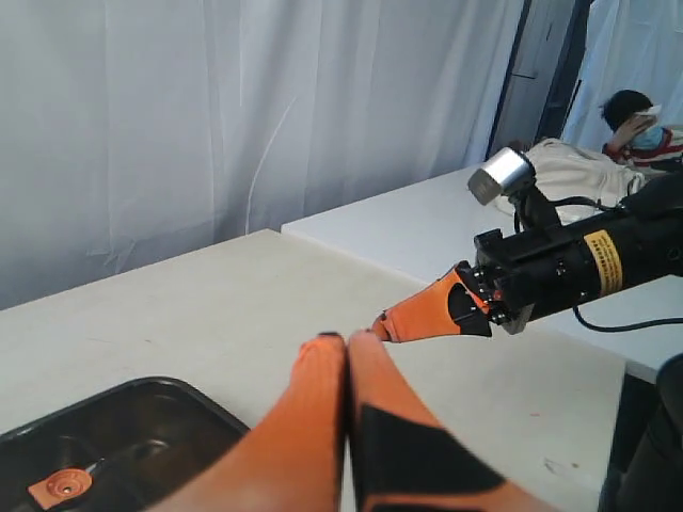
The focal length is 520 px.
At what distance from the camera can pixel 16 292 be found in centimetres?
75.2

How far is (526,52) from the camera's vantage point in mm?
2858

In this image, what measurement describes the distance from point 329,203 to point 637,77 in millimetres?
2113

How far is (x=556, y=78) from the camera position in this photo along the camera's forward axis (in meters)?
3.170

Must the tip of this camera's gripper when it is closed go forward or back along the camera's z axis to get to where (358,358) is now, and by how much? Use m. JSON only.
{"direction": "back", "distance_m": 0.019}

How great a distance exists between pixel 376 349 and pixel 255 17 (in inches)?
38.22

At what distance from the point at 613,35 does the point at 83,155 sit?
268.7 cm

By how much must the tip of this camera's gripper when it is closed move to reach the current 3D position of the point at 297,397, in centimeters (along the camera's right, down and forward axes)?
(-0.9, -0.5, -3.3)

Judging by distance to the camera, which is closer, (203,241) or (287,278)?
(287,278)

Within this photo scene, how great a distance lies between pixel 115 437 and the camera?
0.466 metres

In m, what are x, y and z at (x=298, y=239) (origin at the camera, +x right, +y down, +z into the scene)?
(-0.087, 0.016, 1.089)

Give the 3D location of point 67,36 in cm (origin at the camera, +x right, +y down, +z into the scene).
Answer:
(-36.1, -25.9, 70.3)

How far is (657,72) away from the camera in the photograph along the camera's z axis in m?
2.621

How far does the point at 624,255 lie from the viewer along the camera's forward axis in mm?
428

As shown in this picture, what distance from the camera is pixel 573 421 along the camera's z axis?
2.083 ft

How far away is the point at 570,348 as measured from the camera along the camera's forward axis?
0.809 meters

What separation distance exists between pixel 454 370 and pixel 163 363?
1.210ft

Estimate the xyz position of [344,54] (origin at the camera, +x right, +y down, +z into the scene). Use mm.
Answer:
(9, -412, 1227)

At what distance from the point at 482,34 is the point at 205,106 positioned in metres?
1.240

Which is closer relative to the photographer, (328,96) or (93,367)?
(93,367)

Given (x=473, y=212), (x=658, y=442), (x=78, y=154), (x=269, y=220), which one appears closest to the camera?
(x=658, y=442)

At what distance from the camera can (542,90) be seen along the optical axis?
318.9 centimetres

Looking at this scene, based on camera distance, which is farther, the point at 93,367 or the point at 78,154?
the point at 78,154

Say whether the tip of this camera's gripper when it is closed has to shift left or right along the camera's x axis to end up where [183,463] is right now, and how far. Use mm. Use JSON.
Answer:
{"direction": "left", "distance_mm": 133}

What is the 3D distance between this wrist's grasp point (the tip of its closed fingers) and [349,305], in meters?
0.728

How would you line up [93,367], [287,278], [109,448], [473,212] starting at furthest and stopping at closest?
[473,212] > [287,278] > [93,367] > [109,448]

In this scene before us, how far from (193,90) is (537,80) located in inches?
105.49
